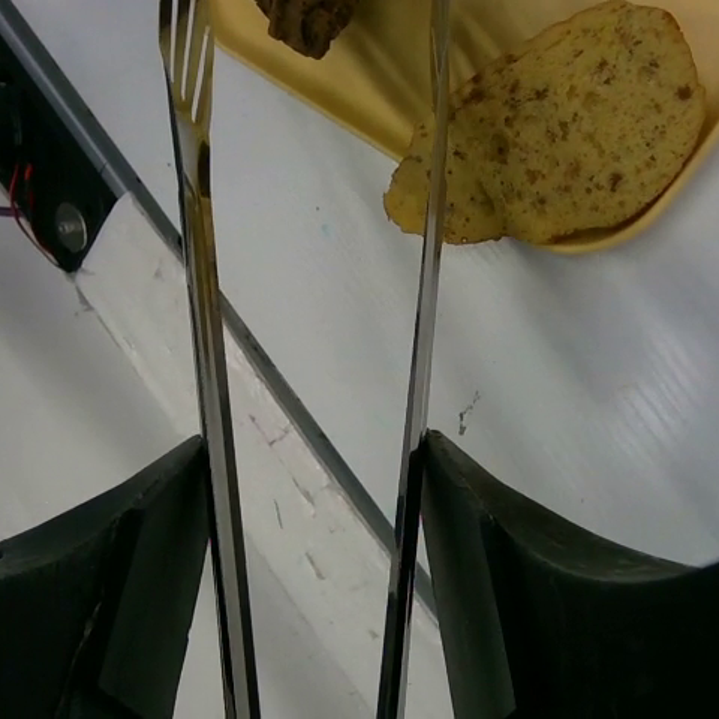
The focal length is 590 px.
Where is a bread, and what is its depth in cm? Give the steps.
Position in the image: (577, 128)
Opposite edges: (525, 46), (602, 226)
Size in pixels = √((602 - 525)² + (226 - 46)²) = 196 px
True size ≈ 5.9 cm
Depth = focal length × true size / size in pixels = 590 × 5.9 / 196 = 17.8 cm
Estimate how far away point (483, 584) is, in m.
0.08
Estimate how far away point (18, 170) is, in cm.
36.7
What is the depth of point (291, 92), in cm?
24.5
